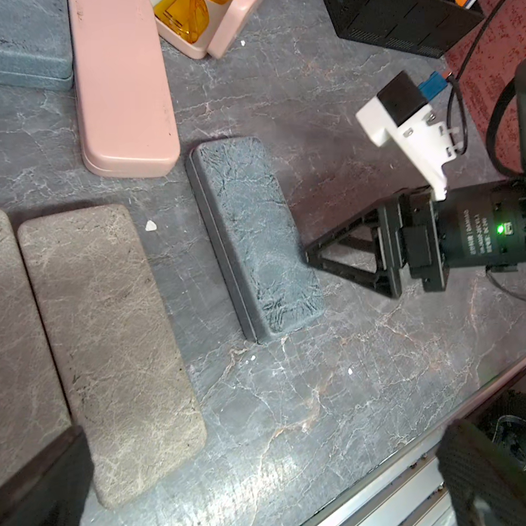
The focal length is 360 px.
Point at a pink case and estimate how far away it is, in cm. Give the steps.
Position in the image: (124, 99)
Endpoints: (75, 78), (165, 70)
Apparent span = √((165 - 75)² + (78 - 70)²) = 90 px
True span ≈ 7.0 cm
Depth = focal length · true span / apparent span = 360 · 7.0 / 90 = 28.0 cm
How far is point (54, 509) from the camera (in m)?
0.080
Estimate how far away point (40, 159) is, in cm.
25.9
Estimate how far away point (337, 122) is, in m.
0.446
